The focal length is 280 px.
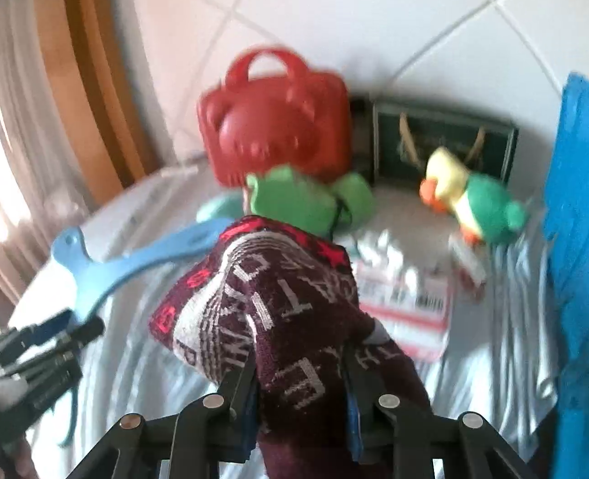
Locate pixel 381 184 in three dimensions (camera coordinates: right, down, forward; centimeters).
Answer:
(17.1, -11.3, 53.6)

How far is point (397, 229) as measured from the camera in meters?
0.425

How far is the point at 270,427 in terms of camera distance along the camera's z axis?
0.082m

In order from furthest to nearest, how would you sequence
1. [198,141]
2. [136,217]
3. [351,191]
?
1. [198,141]
2. [136,217]
3. [351,191]

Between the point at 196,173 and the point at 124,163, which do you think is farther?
the point at 124,163

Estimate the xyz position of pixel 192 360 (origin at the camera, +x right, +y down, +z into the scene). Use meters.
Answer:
(-0.050, 0.058, 0.121)

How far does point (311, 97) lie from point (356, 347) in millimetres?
436

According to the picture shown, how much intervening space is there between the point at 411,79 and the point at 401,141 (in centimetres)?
18.0

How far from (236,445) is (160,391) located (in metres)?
0.273

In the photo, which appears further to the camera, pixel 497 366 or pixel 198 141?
pixel 198 141

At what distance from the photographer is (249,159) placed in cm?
51.4

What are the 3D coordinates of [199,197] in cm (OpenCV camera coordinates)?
(-21.8, -10.0, 61.7)

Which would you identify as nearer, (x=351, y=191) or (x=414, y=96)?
(x=351, y=191)

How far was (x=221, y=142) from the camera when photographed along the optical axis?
1.680ft

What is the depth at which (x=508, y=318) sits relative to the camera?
0.251m

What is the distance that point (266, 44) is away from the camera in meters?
0.558

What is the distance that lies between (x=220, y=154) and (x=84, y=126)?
689 mm

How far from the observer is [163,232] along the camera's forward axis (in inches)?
20.77

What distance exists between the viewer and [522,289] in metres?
0.276

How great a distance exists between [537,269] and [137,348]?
1.888 ft

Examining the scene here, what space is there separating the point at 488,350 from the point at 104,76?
44.48 inches

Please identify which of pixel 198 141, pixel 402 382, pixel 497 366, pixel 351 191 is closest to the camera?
pixel 402 382

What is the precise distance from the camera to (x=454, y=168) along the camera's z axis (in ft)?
1.225
